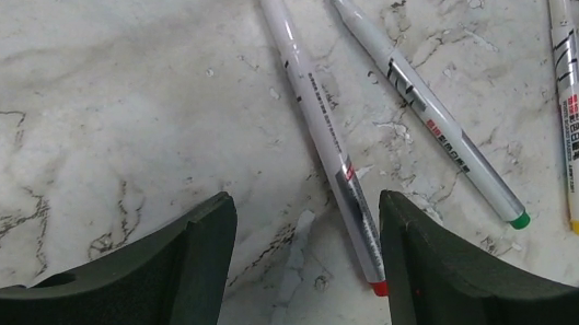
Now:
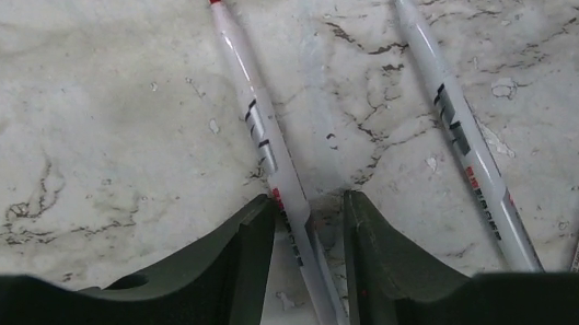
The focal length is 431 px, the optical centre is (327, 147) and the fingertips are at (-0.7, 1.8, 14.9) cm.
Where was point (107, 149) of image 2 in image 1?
[180, 146]
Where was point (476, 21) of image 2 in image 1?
out of view
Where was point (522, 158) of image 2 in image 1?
[503, 50]
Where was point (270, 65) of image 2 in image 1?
[306, 26]
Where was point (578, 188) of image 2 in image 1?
[544, 62]
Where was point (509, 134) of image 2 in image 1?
[490, 34]
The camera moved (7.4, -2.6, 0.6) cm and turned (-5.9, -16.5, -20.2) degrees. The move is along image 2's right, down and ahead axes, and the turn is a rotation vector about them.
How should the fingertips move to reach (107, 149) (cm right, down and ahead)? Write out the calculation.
In image 1: (180, 146)
Lens distortion: small
Without the rotation = (180, 146) rotated by (5.9, 16.5, 20.2) degrees = (323, 76)
Parallax in x = 323 − 107 = 216 px
Pixels from centre = 323 − 327 = -4 px
Depth = (focal length × move right − pixels from centre × move ahead) / parallax = (431 × 7.4 − (-4) × 0.6) / 216 = (3189.4 − (-2.4)) / 216 = 3191.8 / 216 = 14.8 cm
Right of the camera = (x − centre x) × depth / focal length = (107 − 327) × 14.8 / 431 = -7.6 cm
Down from the camera = (y − centre y) × depth / focal length = (149 − 147) × 14.8 / 431 = 0.1 cm
From the fingertips = (right, down, depth) − fingertips = (-7.6, 0.1, 14.8) − (-0.7, 1.8, 14.9) = (-6.9, -1.7, -0.1) cm
If I closed now, would that point be between the fingertips? no
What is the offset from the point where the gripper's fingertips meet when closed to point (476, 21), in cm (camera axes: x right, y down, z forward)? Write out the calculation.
In image 1: out of view, so can't triangulate
Depth ≈ 14.0 cm
Right of the camera = (x − centre x) × depth / focal length = (476 − 327) × 14.0 / 431 = 4.8 cm
Down from the camera = (y − centre y) × depth / focal length = (21 − 147) × 14.0 / 431 = -4.1 cm
From the fingertips = (right, down, depth) − fingertips = (4.8, -4.1, 14.0) − (-0.7, 1.8, 14.9) = (5.5, -5.9, -0.9) cm
If I closed now, would that point be between the fingertips? no
